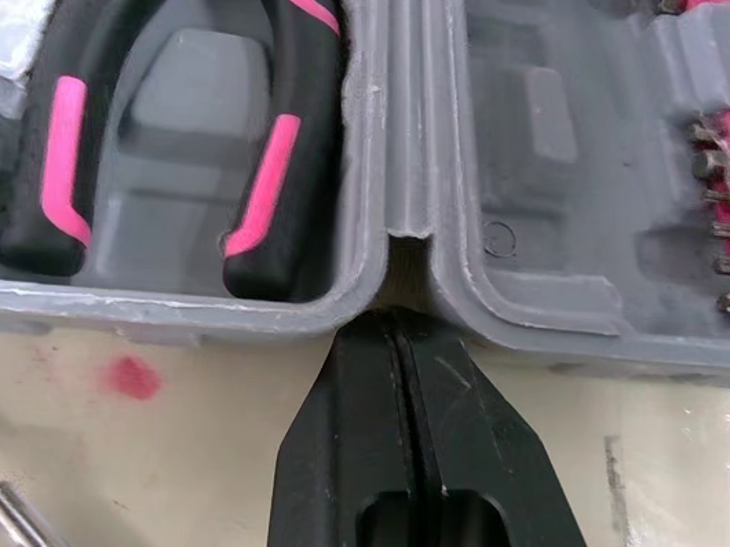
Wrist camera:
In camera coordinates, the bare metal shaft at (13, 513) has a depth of 8.4cm.
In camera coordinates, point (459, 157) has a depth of 9.1cm.
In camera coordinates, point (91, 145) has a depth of 8.5cm.
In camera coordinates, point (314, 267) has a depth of 8.9cm.
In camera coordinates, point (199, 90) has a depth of 10.5cm.
